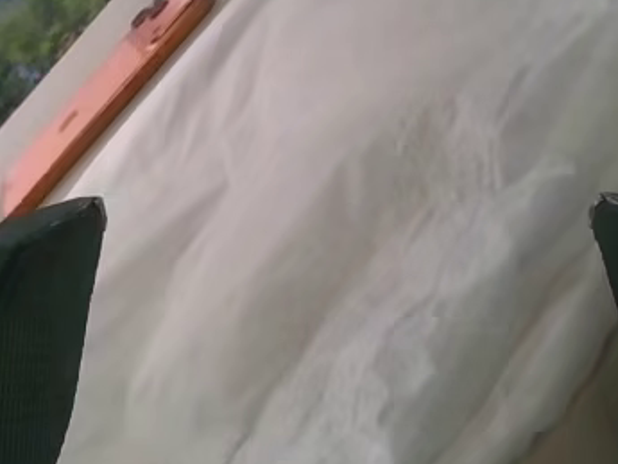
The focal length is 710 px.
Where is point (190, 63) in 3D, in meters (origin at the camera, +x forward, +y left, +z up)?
(0.309, 0.053, 0.076)

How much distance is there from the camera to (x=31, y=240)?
7.4 cm

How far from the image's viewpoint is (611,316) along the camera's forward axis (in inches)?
4.11

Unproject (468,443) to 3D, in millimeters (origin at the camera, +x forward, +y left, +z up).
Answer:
(105, -23, -30)

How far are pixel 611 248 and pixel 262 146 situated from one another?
0.138 metres

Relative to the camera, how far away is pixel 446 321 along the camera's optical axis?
4.53 inches

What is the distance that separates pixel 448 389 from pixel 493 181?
0.140 ft

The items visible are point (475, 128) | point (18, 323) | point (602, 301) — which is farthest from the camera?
point (475, 128)

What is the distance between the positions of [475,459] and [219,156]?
15.6cm

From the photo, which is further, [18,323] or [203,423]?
[203,423]

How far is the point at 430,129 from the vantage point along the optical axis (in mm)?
157

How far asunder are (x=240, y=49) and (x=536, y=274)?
0.662ft

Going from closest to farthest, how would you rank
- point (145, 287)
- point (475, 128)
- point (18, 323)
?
1. point (18, 323)
2. point (475, 128)
3. point (145, 287)

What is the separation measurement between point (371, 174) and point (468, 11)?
2.16 inches

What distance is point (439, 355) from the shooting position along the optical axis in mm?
112

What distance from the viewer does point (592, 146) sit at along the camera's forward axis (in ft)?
0.402

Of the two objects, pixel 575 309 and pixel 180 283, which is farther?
pixel 180 283

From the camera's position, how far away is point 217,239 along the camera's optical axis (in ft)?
0.651

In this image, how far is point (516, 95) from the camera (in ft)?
0.464

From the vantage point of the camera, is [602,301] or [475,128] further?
[475,128]

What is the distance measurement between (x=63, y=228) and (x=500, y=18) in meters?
0.124

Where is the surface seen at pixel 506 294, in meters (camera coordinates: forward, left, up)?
(0.113, -0.031, -0.010)

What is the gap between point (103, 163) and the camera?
323 mm
